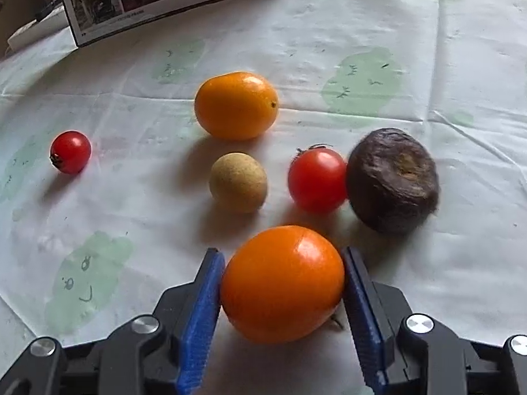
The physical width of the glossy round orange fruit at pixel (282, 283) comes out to 40 millimeters.
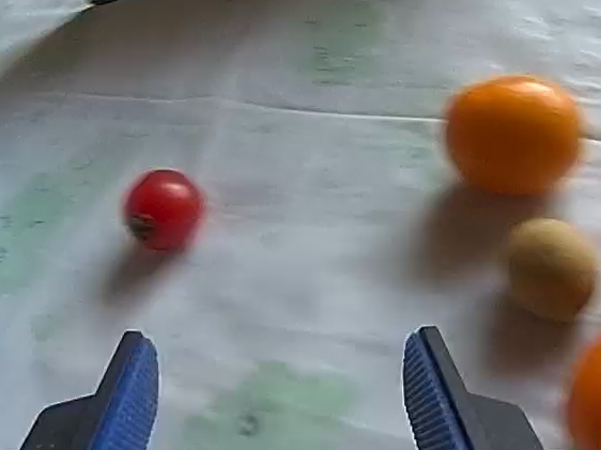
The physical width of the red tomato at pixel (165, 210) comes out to 27 millimeters.
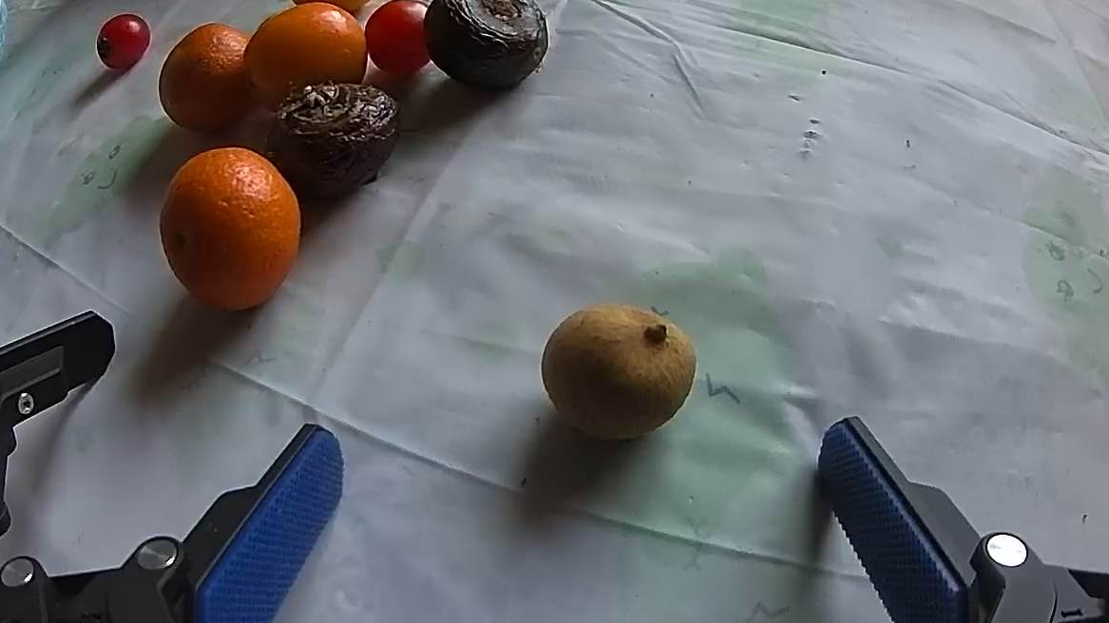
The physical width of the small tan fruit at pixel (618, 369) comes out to 28 millimeters.
